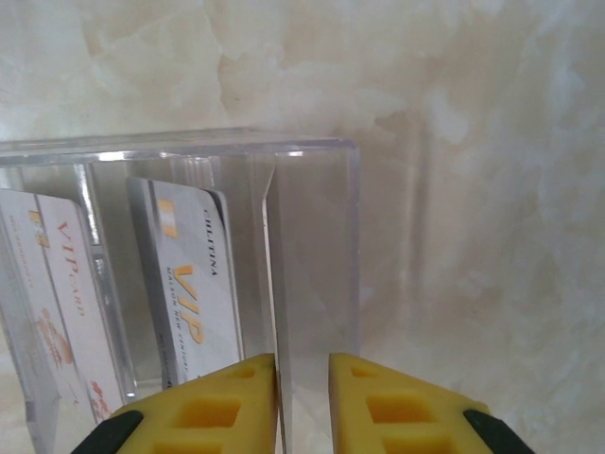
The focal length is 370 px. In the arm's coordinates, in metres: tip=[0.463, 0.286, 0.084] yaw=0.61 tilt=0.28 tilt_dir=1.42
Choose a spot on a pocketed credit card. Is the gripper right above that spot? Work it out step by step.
Pocketed credit card: pixel (181, 221)
Spot straight below the gripper: (272, 276)
Error right in the picture: about -0.029 m
Error up in the picture: about 0.035 m
Picture right, in the arm's axes = (cos(yaw), sin(yaw)) = (cos(0.61), sin(0.61)) = (0.820, 0.573)
Picture up, in the arm's axes = (-sin(yaw), cos(yaw)) = (-0.573, 0.820)
Move = error right * picture right + error up * picture up = -0.029 * (0.820, 0.573) + 0.035 * (-0.573, 0.820) = (-0.044, 0.012) m
New position = tip + move = (0.463, 0.286) + (-0.044, 0.012) = (0.419, 0.298) m
Length of the move = sqrt((-0.044)^2 + 0.012^2) = 0.046 m
Lined up (within 0.02 m)? 0.046 >= 0.02, so no
